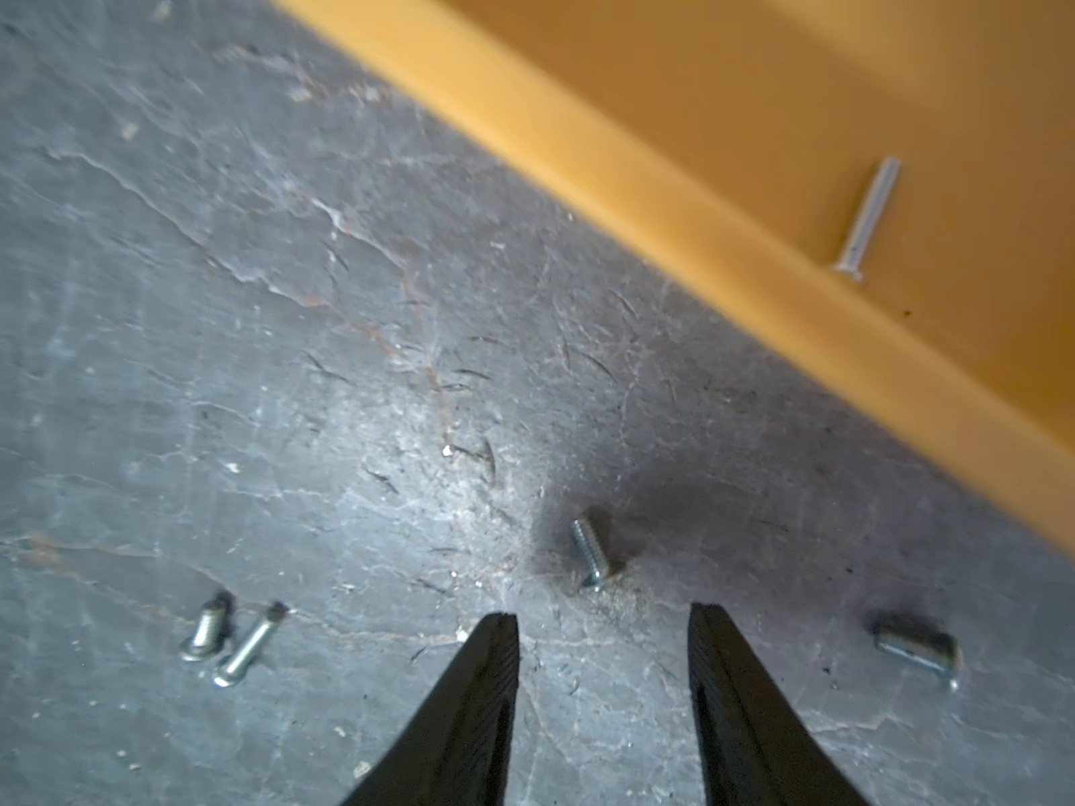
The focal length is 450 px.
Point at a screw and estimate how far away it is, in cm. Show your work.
Pixel: (606, 572)
Opposite edges: (571, 529), (608, 583)
Size in the image = √((608 − 571)² + (583 − 529)²) = 65 px
Actual size ≈ 1.5 cm
Depth = focal length × actual size / size in the image = 450 × 1.5 / 65 = 10.4 cm
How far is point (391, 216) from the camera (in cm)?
10.0
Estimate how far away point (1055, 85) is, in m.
0.082
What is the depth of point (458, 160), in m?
0.096
